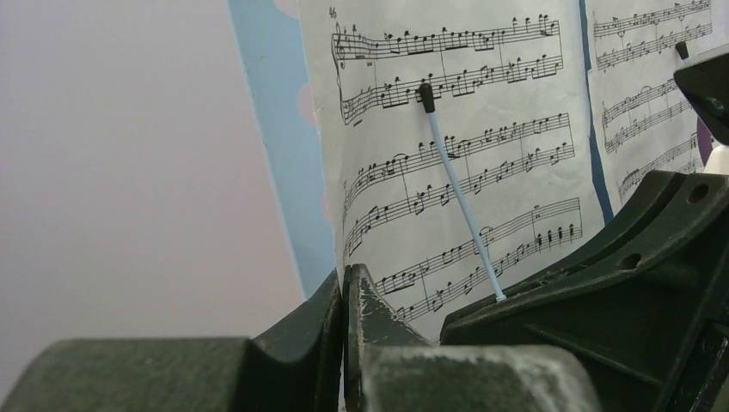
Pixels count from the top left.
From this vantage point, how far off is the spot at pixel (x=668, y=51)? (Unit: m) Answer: Around 0.273 meters
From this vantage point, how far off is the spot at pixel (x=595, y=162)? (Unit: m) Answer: Around 0.228 meters
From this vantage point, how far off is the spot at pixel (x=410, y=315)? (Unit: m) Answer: Around 0.182 meters
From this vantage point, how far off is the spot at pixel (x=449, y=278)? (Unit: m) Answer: Around 0.195 meters
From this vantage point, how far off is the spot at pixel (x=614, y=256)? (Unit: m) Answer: Around 0.141 meters
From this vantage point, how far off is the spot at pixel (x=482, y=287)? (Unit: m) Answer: Around 0.210 meters
